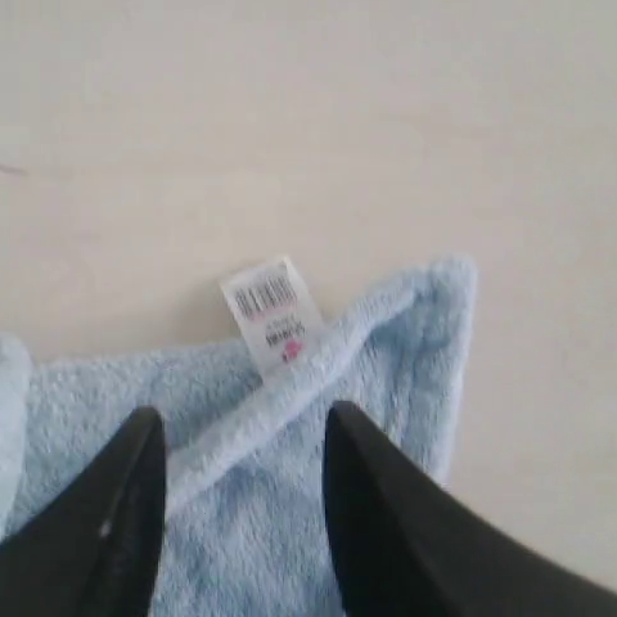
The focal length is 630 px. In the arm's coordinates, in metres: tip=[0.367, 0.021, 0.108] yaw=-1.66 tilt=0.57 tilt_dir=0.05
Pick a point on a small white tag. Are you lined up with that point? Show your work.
Small white tag: at (271, 312)
Going straight down, the gripper lands at: (262, 433)
Error right in the image ≈ 0.002 m
Error up in the image ≈ 0.043 m
Image right, in the arm's axes = (cos(yaw), sin(yaw)) = (cos(-1.66), sin(-1.66)) = (-0.089, -0.996)
Image up, in the arm's axes = (-sin(yaw), cos(yaw)) = (0.996, -0.089)
Move = error right * image right + error up * image up = 0.002 * (-0.089, -0.996) + 0.043 * (0.996, -0.089) = (0.043, -0.006) m
Goal = tip + move = (0.367, 0.021) + (0.043, -0.006) = (0.410, 0.015) m
Distance to move = sqrt(0.043^2 + (-0.006)^2) = 0.043 m
Lined up (within 0.02 m)? 0.043 >= 0.02, so no
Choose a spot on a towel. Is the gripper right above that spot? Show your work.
Towel: at (246, 516)
Going straight down, the gripper lands at: (262, 433)
Error right in the image ≈ -0.006 m
Error up in the image ≈ -0.027 m
Image right, in the arm's axes = (cos(yaw), sin(yaw)) = (cos(-1.66), sin(-1.66)) = (-0.089, -0.996)
Image up, in the arm's axes = (-sin(yaw), cos(yaw)) = (0.996, -0.089)
Move = error right * image right + error up * image up = -0.006 * (-0.089, -0.996) + (-0.027) * (0.996, -0.089) = (-0.026, 0.008) m
Goal = tip + move = (0.367, 0.021) + (-0.026, 0.008) = (0.341, 0.029) m
Distance to move = sqrt((-0.026)^2 + 0.008^2) = 0.027 m
Lined up (within 0.02 m)? 0.027 >= 0.02, so no
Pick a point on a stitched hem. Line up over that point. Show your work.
Stitched hem: at (348, 337)
Going straight down, the gripper lands at: (262, 433)
Error right in the image ≈ 0.030 m
Error up in the image ≈ 0.034 m
Image right, in the arm's axes = (cos(yaw), sin(yaw)) = (cos(-1.66), sin(-1.66)) = (-0.089, -0.996)
Image up, in the arm's axes = (-sin(yaw), cos(yaw)) = (0.996, -0.089)
Move = error right * image right + error up * image up = 0.030 * (-0.089, -0.996) + 0.034 * (0.996, -0.089) = (0.031, -0.033) m
Goal = tip + move = (0.367, 0.021) + (0.031, -0.033) = (0.398, -0.012) m
Distance to move = sqrt(0.031^2 + (-0.033)^2) = 0.045 m
Lined up already (within 0.02 m)? 0.045 >= 0.02, so no
